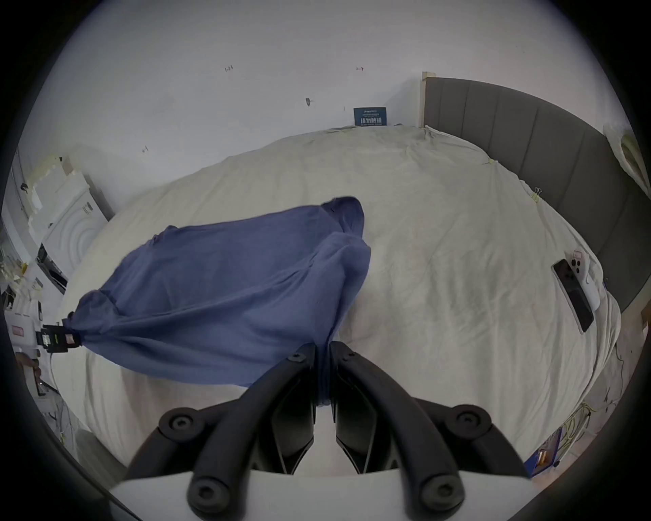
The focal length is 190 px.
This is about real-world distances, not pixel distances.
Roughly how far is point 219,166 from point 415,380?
98.3 centimetres

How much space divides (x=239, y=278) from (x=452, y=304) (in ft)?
0.908

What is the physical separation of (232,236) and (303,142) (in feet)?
1.973

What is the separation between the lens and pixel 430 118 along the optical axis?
2.185ft

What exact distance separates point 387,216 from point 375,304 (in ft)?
0.538

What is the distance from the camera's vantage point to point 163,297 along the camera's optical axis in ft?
0.758

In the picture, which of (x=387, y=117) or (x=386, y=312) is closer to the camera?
(x=386, y=312)

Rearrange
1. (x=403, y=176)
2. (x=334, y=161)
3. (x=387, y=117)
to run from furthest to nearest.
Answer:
(x=387, y=117) → (x=334, y=161) → (x=403, y=176)

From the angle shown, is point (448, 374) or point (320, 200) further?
point (320, 200)

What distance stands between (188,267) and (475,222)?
1.659ft

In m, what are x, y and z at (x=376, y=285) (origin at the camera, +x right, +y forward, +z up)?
(0.064, 0.240, -0.032)

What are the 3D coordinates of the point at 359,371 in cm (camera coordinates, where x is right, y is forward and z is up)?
(1.4, 7.3, -4.7)

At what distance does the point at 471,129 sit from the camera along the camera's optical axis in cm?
45.5

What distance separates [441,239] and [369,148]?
44.1cm

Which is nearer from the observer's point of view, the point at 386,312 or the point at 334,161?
the point at 386,312

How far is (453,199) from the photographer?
324 millimetres

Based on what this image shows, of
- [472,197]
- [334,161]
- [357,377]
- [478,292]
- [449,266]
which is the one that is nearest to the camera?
[357,377]

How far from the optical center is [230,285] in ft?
0.765

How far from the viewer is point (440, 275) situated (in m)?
0.233

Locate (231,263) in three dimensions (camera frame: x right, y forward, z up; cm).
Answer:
(-13.7, 25.8, -0.3)

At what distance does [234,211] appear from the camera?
1.295ft

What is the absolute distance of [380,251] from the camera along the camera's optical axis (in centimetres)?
27.1

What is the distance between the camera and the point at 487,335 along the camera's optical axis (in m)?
0.170
